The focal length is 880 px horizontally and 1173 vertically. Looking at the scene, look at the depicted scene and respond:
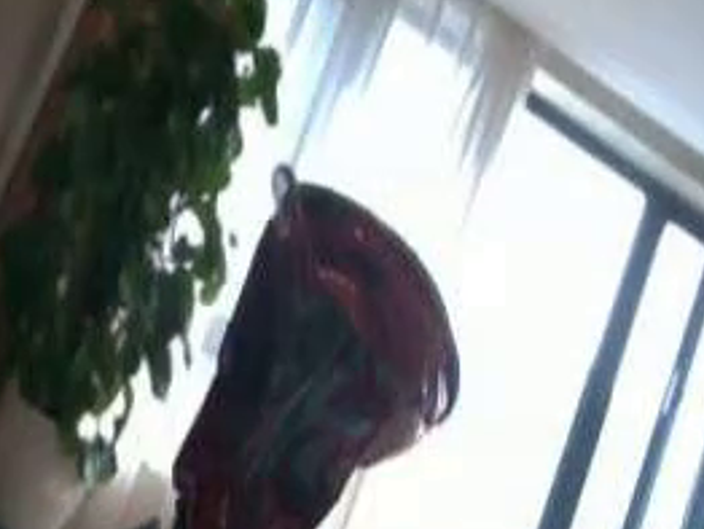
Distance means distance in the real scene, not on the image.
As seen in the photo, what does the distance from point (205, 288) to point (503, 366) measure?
1552 millimetres

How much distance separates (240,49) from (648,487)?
229.9 centimetres

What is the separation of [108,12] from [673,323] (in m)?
2.691

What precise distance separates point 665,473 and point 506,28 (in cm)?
157.4

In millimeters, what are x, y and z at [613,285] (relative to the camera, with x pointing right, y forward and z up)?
(1088, 4070, -71)

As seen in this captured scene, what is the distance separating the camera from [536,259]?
12.937 feet

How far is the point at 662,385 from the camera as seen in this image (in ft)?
13.402

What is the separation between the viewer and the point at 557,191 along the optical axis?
13.208 ft

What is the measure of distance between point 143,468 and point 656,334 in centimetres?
230.7

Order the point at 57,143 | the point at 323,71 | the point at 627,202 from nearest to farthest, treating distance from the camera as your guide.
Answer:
the point at 57,143 → the point at 323,71 → the point at 627,202

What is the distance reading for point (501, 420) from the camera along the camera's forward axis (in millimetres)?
3813

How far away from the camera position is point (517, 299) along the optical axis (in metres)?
3.886

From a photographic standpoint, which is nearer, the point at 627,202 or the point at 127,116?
the point at 127,116

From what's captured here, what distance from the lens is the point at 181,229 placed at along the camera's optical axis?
2.593 m

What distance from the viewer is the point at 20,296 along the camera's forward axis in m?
2.526

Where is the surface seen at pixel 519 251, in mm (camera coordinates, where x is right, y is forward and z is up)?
(675, 3914, 41)

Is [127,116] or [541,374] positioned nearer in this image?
[127,116]

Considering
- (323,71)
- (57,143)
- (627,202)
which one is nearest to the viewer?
(57,143)

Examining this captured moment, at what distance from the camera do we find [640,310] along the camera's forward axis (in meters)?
4.102

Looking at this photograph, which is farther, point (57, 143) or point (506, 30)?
point (506, 30)

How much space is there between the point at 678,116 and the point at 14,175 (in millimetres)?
2582

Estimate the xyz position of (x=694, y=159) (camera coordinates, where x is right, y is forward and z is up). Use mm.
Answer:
(1364, 3947, 322)

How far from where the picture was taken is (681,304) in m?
4.173
